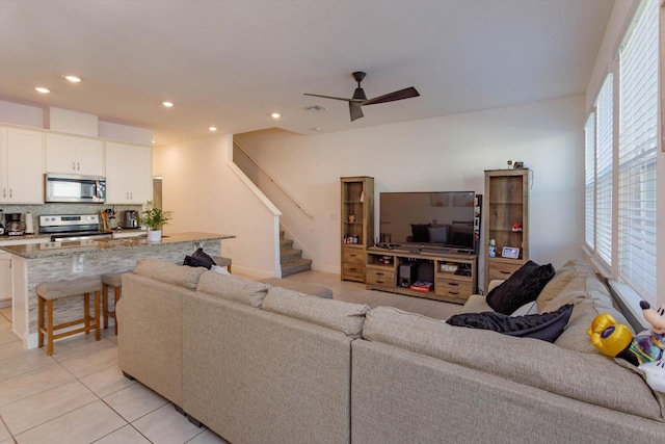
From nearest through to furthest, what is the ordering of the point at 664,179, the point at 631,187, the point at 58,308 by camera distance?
the point at 664,179 → the point at 631,187 → the point at 58,308

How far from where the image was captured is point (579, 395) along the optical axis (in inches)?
37.0

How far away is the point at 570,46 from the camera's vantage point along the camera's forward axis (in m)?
2.88

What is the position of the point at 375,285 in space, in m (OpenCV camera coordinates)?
(0.66, 0.97, 5.14)

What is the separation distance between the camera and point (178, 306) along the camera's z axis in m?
2.02

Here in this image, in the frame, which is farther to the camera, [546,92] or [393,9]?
[546,92]

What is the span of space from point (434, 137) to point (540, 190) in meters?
1.65

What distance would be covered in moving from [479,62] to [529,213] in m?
2.30

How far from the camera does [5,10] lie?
2324 mm

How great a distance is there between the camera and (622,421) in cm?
86

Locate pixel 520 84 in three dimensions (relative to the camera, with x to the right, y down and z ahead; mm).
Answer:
(2113, -1545, 3773)

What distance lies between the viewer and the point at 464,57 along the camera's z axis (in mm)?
3078

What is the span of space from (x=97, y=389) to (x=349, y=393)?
2138 mm

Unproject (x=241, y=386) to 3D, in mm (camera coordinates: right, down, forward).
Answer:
(-457, 825, 1683)

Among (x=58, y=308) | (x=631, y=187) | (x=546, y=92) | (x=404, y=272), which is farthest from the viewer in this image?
(x=404, y=272)

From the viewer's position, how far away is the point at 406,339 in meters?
1.26

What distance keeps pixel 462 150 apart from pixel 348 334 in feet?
14.1

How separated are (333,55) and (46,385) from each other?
3.47m

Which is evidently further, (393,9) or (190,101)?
(190,101)

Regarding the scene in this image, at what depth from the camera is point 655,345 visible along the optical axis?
2.98ft

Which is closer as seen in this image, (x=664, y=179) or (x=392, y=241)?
(x=664, y=179)

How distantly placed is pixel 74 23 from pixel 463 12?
112 inches

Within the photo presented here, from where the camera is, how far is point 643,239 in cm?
174
